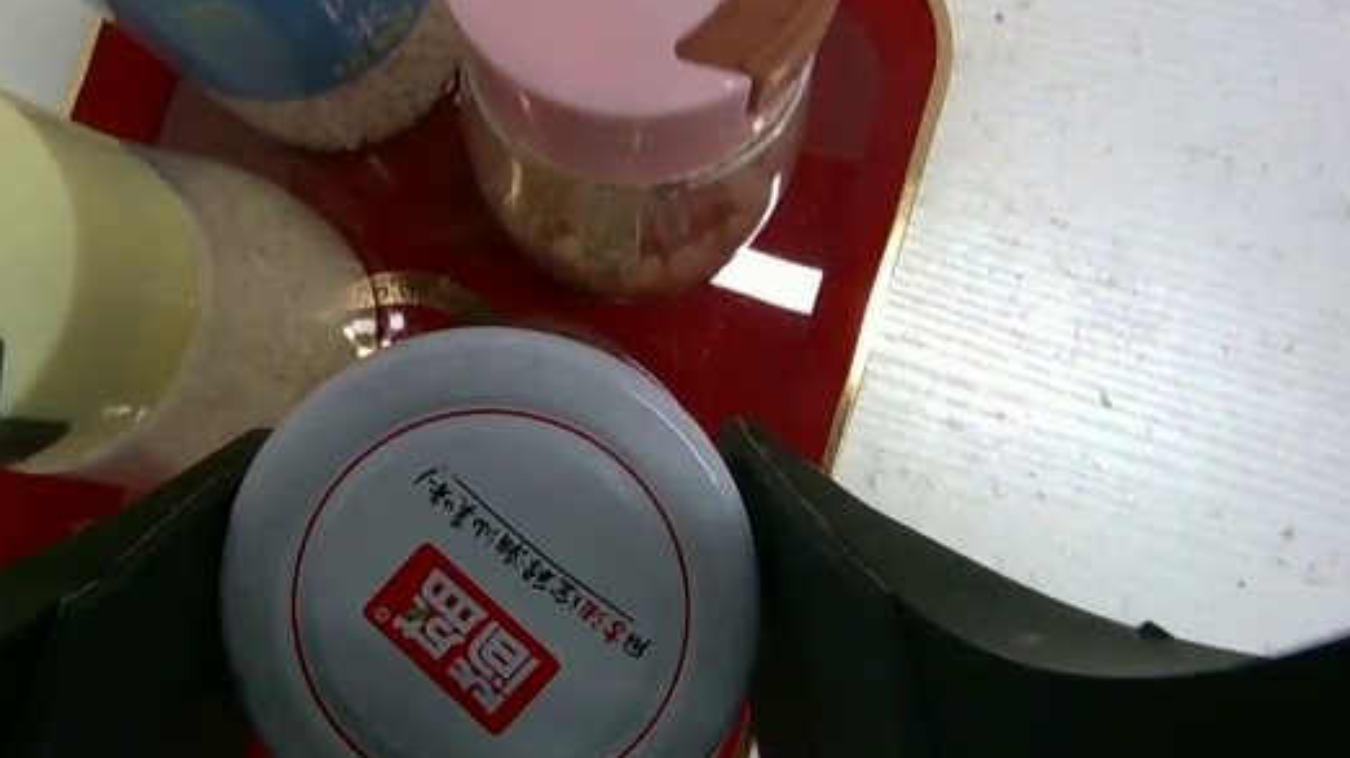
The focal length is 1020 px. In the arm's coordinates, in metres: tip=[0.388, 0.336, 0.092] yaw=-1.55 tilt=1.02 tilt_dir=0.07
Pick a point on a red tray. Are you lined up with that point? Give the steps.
Red tray: pixel (730, 353)
Spot straight below the gripper: (503, 448)
Error right in the picture ≈ 0.039 m
Error up in the picture ≈ 0.020 m
Picture right, in the arm's axes = (cos(yaw), sin(yaw)) = (cos(-1.55), sin(-1.55)) = (0.021, -1.000)
Picture up, in the arm's axes = (-sin(yaw), cos(yaw)) = (1.000, 0.021)
Move = error right · picture right + error up · picture up = 0.039 · (0.021, -1.000) + 0.020 · (1.000, 0.021) = (0.021, -0.039) m
Target = tip + move = (0.388, 0.336) + (0.021, -0.039) = (0.409, 0.297) m
Distance to move = √(0.021² + (-0.039)²) = 0.044 m
Lined up (within 0.02 m)? 0.044 ≥ 0.02, so no
